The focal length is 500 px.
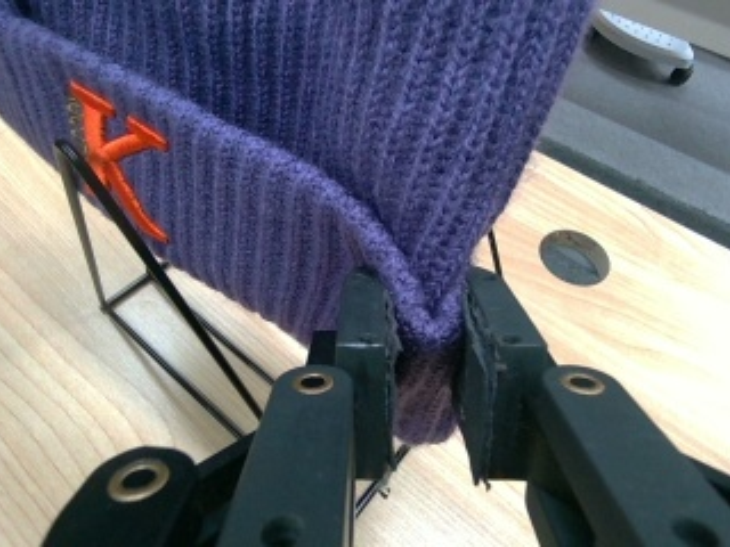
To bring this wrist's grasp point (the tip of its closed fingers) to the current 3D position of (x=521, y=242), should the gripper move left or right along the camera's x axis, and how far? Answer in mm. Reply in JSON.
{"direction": "right", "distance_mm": 99}

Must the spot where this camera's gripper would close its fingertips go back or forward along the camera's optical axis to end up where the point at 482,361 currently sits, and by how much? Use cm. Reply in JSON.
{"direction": "back", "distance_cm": 3.7}

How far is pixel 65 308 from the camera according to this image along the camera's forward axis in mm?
301

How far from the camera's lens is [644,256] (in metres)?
0.35

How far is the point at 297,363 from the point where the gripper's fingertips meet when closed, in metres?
0.19

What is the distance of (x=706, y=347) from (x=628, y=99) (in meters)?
1.41

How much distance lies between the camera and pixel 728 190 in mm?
1250

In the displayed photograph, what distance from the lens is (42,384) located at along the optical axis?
0.27m

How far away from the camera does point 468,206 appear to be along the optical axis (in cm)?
7.5

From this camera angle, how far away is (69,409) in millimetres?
265

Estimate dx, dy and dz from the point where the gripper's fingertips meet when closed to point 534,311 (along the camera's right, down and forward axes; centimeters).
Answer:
(9.7, 1.8, 20.2)

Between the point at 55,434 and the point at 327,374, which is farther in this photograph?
the point at 55,434

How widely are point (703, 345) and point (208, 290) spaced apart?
0.31 metres

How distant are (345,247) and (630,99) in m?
1.67

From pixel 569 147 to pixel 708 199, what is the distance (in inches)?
14.44

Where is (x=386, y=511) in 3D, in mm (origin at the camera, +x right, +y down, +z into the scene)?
(11, 117, 242)

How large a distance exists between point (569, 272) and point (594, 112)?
4.210ft

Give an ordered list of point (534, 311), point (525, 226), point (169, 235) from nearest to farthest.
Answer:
point (169, 235) → point (534, 311) → point (525, 226)

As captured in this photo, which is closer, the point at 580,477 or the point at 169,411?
the point at 580,477

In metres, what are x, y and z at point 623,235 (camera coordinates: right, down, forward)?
(0.190, -0.028, 0.356)

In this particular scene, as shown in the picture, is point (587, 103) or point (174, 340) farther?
point (587, 103)

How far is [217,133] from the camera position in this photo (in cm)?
9.2

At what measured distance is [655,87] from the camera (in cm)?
150.3

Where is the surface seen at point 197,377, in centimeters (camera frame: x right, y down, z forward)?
(-9.3, 5.8, 27.9)

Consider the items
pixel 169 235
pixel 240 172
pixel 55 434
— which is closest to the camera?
pixel 240 172

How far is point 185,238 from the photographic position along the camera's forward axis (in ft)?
0.41
